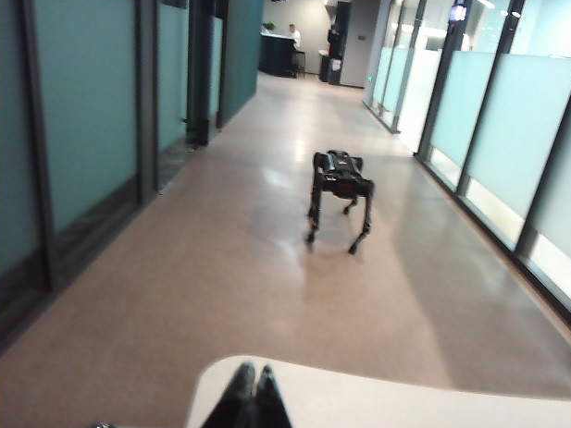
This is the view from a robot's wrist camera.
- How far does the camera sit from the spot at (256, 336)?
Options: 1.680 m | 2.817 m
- 1.680 m
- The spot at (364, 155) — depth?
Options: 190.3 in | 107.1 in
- 190.3 in
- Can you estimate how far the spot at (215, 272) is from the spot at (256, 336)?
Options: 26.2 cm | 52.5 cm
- 52.5 cm
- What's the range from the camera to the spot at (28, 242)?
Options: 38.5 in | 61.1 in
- 61.1 in
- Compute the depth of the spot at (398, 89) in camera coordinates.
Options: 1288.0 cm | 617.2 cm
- 617.2 cm
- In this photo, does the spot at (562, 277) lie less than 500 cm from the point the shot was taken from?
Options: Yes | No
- Yes
